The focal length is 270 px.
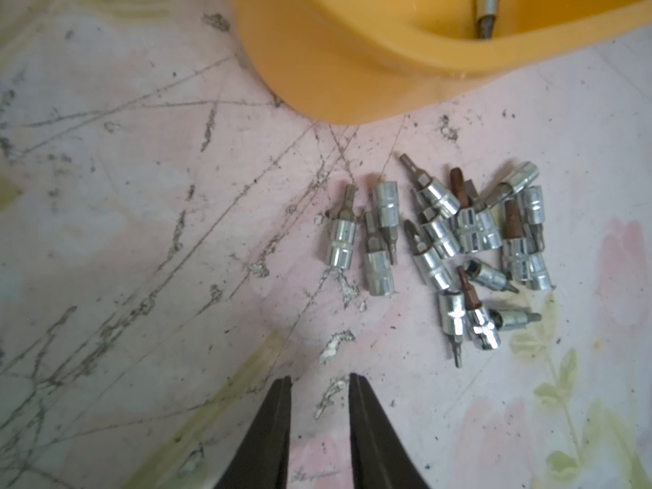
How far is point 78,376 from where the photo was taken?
3.54 inches

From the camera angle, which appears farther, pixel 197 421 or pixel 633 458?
pixel 633 458

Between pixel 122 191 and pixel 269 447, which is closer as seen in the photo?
pixel 269 447

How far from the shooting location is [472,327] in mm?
134

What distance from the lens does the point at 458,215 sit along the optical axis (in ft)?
0.426

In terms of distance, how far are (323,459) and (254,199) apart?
4.13 inches

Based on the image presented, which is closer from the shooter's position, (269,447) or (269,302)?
(269,447)

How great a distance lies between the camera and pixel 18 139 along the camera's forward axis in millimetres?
84

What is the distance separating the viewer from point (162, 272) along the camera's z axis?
97 millimetres

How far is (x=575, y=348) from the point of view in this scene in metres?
0.165

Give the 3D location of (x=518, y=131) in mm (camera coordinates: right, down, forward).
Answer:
(105, -58, 151)

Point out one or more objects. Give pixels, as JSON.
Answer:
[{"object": "yellow storage box", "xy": [336, 63]}]

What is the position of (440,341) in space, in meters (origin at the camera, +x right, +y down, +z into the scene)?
(0.055, 0.044, 0.136)

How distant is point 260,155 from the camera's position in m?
0.108

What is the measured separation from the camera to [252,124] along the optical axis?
10.7 centimetres

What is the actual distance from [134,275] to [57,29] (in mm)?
80

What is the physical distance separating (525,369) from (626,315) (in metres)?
0.090

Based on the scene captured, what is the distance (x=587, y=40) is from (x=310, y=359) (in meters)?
0.125
